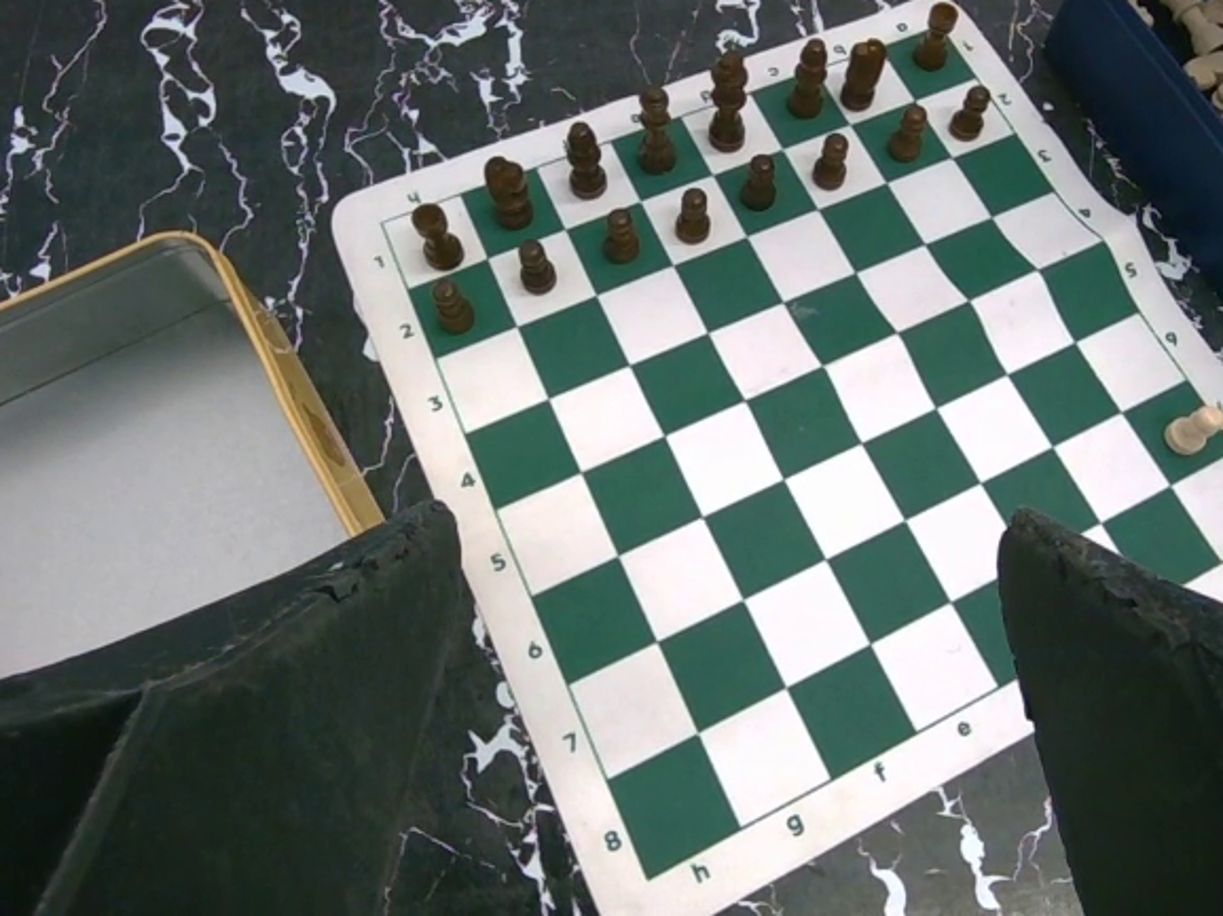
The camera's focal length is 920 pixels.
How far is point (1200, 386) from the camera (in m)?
0.40
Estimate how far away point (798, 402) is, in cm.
38.9
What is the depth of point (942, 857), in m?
0.33
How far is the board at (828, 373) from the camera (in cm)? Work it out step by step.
True size ≈ 28.5 cm
Endpoints: (739, 151), (982, 758)
Size in pixels = sqrt((982 - 739)^2 + (758 - 151)^2) = 654 px
Distance = focal length * true size / size in pixels = 920 * 28.5 / 654 = 40.1 cm
